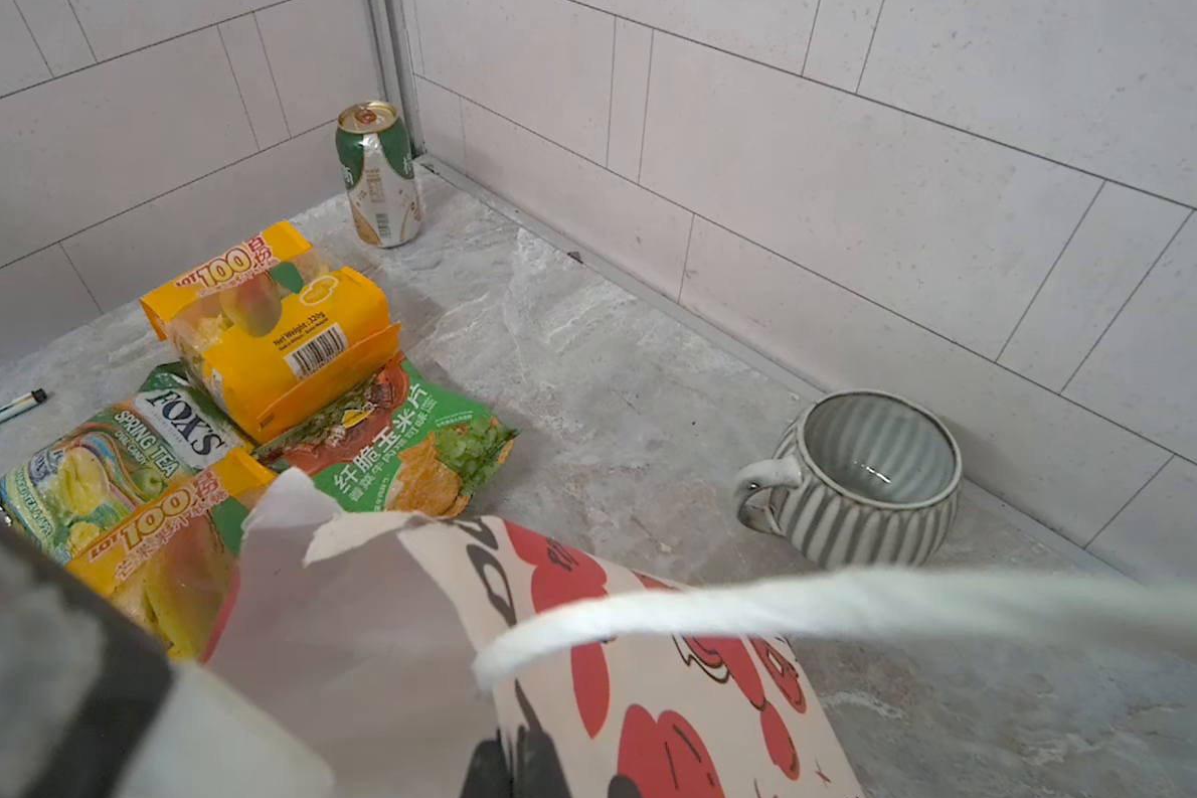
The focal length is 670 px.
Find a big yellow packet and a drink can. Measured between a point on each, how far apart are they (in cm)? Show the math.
Big yellow packet: pixel (281, 328), depth ≈ 49.1 cm
Drink can: pixel (375, 144), depth ≈ 59.3 cm
Offset across the image ≈ 16.6 cm
Depth offset = 59.3 − 49.1 = 10.2 cm
Distance = √(offset across the image² + depth offset²) = √(16.6² + 10.2²) = 19.5 cm
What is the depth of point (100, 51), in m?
0.592
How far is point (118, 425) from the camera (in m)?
0.481
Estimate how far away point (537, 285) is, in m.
0.618
